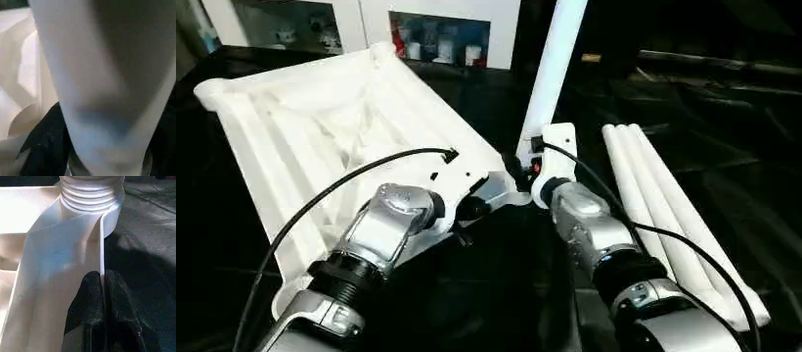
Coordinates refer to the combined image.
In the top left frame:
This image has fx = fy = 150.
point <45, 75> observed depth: 0.21 m
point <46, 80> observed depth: 0.20 m
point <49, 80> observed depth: 0.20 m
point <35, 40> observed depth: 0.29 m
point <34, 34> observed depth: 0.31 m
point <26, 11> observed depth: 0.41 m
